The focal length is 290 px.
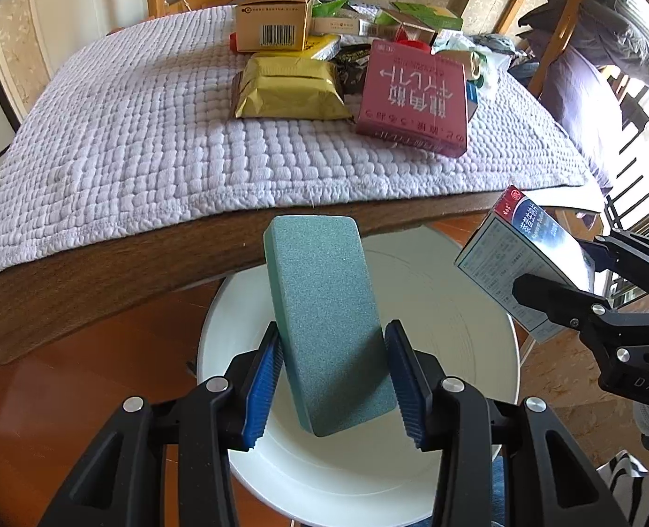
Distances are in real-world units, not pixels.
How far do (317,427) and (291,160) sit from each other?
13.8 cm

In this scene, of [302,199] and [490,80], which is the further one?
[490,80]

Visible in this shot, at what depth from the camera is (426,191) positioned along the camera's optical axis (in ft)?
0.552

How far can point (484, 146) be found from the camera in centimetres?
20.7

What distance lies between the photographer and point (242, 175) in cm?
14.8

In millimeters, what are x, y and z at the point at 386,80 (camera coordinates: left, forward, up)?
(-41, 165, 125)

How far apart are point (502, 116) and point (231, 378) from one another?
0.343 m

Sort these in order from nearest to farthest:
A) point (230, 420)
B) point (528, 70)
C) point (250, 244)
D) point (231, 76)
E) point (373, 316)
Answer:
point (230, 420) < point (373, 316) < point (250, 244) < point (231, 76) < point (528, 70)

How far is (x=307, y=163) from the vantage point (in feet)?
0.528

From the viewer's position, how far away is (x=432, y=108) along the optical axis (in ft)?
0.537

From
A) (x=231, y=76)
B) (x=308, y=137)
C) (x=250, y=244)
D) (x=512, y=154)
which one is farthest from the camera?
(x=512, y=154)

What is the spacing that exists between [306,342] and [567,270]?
0.128 meters

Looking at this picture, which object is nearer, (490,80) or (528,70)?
(490,80)

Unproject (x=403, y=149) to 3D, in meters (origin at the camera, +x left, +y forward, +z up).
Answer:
(-0.053, 0.179, 0.077)

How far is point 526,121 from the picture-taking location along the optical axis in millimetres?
257

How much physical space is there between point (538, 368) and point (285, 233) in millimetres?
1204

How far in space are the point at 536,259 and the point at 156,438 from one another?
166 mm

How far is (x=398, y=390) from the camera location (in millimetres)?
95

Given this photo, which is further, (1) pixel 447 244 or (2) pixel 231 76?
(1) pixel 447 244

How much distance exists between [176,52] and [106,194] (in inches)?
7.74

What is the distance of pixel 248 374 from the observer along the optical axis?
0.277ft

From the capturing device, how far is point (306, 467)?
231 millimetres

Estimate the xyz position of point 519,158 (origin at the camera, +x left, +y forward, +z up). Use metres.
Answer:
(-0.186, 0.216, 0.101)
